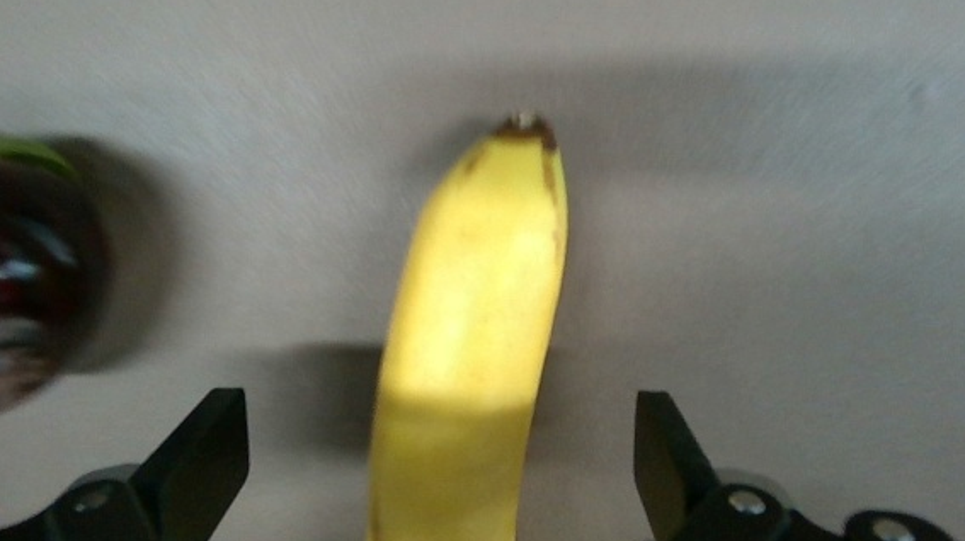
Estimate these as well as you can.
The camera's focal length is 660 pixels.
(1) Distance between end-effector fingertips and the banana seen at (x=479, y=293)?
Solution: It measures 1.8 in.
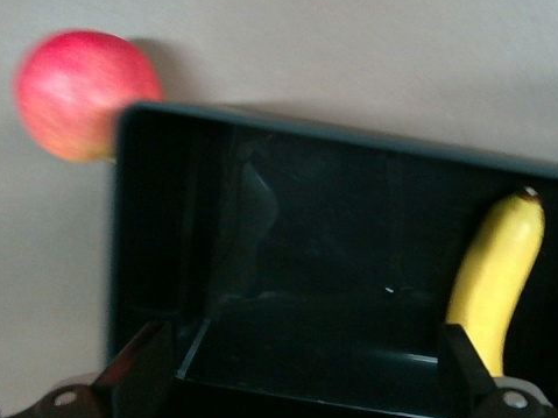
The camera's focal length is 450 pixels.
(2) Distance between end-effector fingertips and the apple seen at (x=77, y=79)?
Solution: It measures 7.2 in.
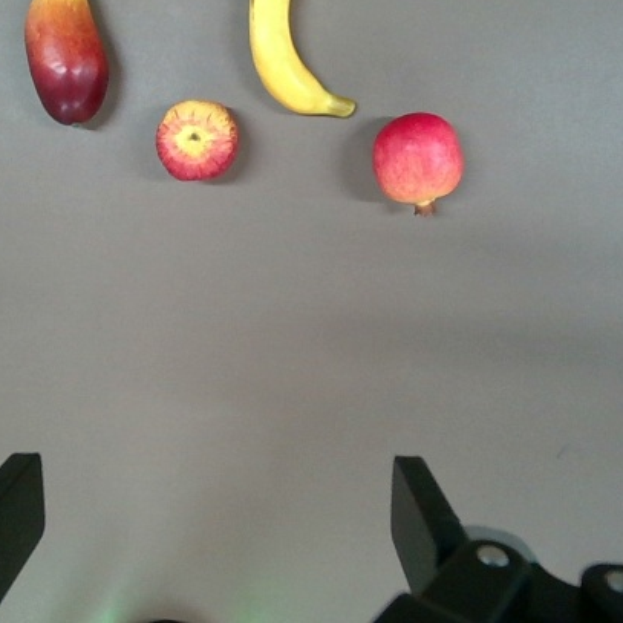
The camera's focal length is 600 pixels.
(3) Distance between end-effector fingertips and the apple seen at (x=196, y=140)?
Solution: It measures 14.7 in.
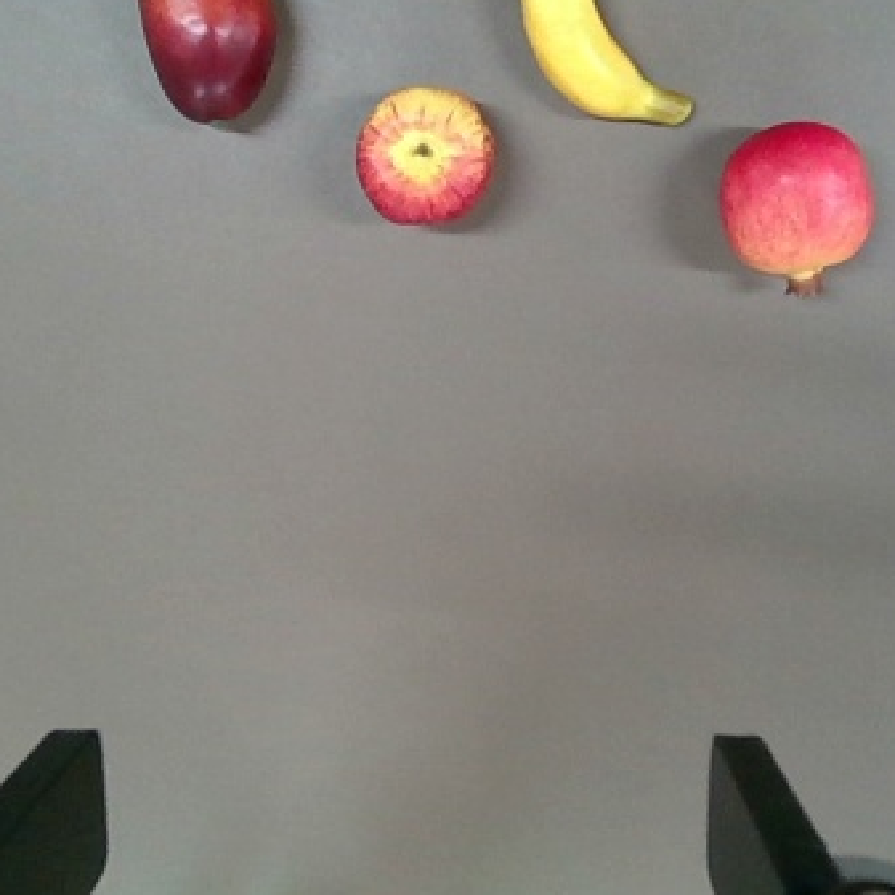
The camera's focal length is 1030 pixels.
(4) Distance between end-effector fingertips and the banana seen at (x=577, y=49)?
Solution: It measures 17.0 in.
